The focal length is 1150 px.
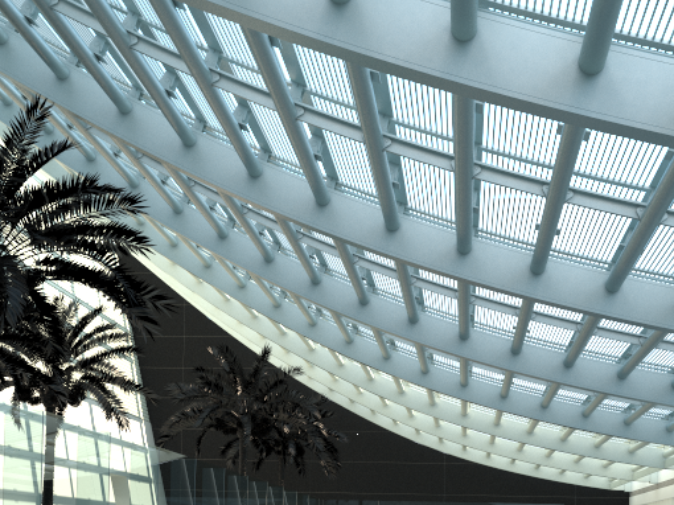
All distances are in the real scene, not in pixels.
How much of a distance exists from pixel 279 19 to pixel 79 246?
24.7 feet

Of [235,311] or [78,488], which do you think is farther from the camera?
[235,311]

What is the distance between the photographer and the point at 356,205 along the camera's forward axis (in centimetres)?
1521

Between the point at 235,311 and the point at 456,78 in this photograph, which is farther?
the point at 235,311

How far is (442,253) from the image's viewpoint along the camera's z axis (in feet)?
49.0

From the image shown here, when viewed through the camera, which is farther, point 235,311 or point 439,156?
point 235,311

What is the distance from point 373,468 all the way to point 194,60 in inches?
1359

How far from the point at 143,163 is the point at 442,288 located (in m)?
5.26

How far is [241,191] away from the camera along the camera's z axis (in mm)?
15417

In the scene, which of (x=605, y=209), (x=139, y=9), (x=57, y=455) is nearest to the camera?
(x=605, y=209)

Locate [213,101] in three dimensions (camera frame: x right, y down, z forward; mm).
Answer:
(-1306, -1544, 12992)

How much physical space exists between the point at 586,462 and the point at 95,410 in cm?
1668

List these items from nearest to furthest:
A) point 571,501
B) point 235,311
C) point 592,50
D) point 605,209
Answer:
point 592,50 → point 605,209 → point 235,311 → point 571,501

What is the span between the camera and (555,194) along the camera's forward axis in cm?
1159

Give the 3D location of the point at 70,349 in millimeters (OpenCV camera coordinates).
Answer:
(-6295, 2286, 27622)

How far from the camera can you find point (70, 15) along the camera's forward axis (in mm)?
12982

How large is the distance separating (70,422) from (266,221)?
4.61m

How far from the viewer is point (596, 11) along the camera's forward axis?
7921 millimetres

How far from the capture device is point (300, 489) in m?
45.0

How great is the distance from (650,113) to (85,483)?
1066cm

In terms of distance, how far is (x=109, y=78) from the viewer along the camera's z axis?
14.9 metres

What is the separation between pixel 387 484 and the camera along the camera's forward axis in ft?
147

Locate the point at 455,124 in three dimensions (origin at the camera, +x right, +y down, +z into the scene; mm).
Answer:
(1049, -1087, 10706)
